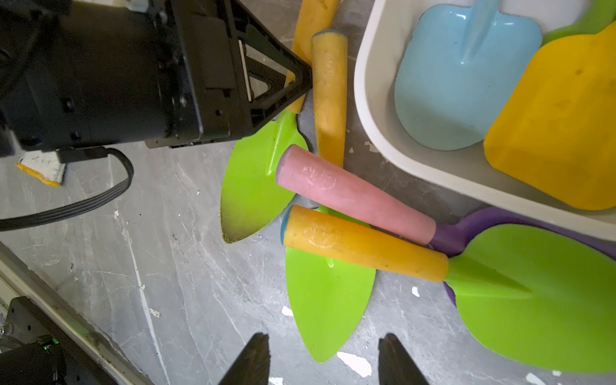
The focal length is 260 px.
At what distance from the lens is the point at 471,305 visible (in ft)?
0.53

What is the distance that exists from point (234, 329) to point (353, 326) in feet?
0.36

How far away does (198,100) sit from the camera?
0.387 ft

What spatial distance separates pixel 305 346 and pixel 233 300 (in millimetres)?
75

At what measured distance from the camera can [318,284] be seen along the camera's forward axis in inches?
7.93

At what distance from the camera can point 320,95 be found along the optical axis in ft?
0.61

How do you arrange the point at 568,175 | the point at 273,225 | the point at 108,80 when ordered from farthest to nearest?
1. the point at 273,225
2. the point at 568,175
3. the point at 108,80

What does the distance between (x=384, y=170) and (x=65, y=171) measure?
37.8 cm

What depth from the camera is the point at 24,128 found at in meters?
0.10

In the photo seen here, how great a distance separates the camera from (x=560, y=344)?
141 mm

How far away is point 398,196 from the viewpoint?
18.9 cm

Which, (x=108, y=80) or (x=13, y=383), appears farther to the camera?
(x=13, y=383)

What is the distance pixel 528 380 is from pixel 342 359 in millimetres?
117

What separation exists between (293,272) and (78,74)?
0.542 feet

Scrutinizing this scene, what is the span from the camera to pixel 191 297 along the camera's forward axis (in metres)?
0.25

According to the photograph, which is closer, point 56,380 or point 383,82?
point 383,82

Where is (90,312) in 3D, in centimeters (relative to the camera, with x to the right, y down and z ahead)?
(-24.6, 12.7, 30.0)

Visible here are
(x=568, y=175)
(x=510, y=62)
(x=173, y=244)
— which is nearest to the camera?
(x=568, y=175)

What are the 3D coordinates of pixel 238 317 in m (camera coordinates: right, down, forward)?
(-0.061, 0.103, 0.229)

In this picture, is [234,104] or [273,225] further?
[273,225]

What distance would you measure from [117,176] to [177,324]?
0.541 feet

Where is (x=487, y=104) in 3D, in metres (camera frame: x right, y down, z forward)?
(0.113, -0.051, 0.162)

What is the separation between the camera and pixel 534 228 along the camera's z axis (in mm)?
151
